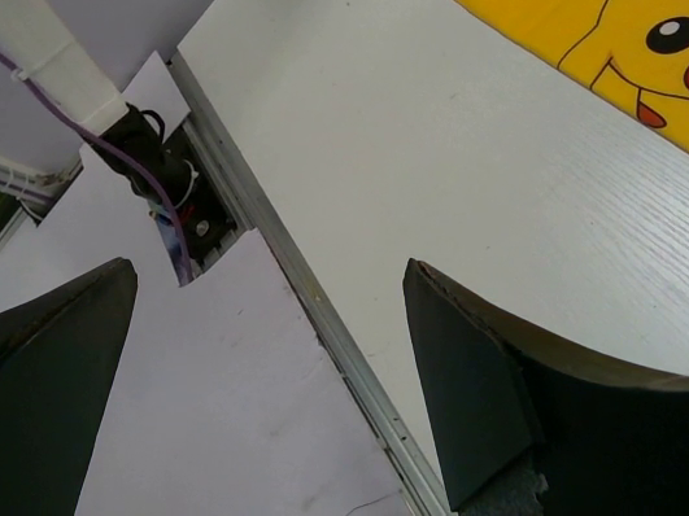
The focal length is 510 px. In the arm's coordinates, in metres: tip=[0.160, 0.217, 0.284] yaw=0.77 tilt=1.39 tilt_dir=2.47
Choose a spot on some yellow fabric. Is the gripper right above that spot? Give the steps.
Yellow fabric: at (606, 3)
Where the gripper would land: (522, 380)
Error right in the image ~ 0.117 m
Error up in the image ~ 0.269 m
Image right, in the arm's axes = (cos(yaw), sin(yaw)) = (cos(0.77), sin(0.77)) = (0.718, 0.696)
Image up, in the arm's axes = (-sin(yaw), cos(yaw)) = (-0.696, 0.718)
Move = error right * image right + error up * image up = 0.117 * (0.718, 0.696) + 0.269 * (-0.696, 0.718) = (-0.103, 0.275) m
Goal = tip + move = (0.160, 0.217) + (-0.103, 0.275) = (0.057, 0.492) m
Distance to move = sqrt((-0.103)**2 + 0.275**2) = 0.294 m
Lined up (within 0.02 m)? 0.294 >= 0.02, so no
